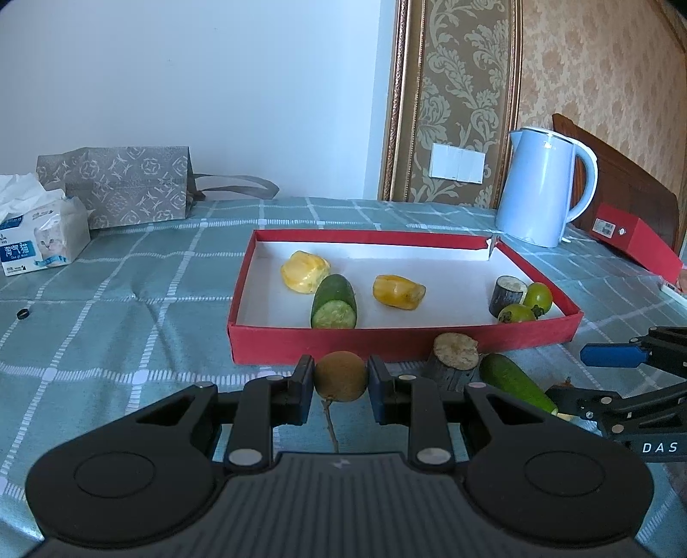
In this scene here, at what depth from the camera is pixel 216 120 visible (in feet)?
2.125

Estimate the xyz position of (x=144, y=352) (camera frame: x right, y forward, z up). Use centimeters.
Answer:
(-14.5, 20.3, -4.9)

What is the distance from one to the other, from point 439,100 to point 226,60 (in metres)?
0.525

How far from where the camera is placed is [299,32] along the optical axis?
1.932 feet

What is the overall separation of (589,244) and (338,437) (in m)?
0.797

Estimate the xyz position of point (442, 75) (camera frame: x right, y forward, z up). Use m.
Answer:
(0.253, 0.641, 0.520)

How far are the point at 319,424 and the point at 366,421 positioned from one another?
2.8 cm

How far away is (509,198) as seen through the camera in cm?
57.2

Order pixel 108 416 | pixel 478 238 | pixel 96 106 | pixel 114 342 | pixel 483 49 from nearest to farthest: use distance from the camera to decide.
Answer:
pixel 108 416 < pixel 114 342 < pixel 478 238 < pixel 96 106 < pixel 483 49

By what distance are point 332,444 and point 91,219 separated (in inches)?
18.74

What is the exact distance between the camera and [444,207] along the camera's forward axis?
68.7 cm

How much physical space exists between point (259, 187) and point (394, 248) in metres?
0.333

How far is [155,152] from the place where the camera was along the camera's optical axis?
399mm

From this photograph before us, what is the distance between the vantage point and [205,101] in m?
0.617

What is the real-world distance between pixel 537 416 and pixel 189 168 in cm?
54.1

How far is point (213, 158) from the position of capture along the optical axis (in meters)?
0.688

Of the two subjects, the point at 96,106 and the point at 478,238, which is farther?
the point at 96,106

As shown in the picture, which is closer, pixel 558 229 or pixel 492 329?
pixel 492 329

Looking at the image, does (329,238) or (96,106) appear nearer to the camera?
(329,238)

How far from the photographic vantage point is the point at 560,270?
0.440 m

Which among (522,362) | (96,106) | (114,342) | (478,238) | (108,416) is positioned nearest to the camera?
(108,416)

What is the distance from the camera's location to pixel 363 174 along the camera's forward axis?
2.634ft

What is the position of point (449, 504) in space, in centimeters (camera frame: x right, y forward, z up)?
(1.9, 4.5, -3.9)
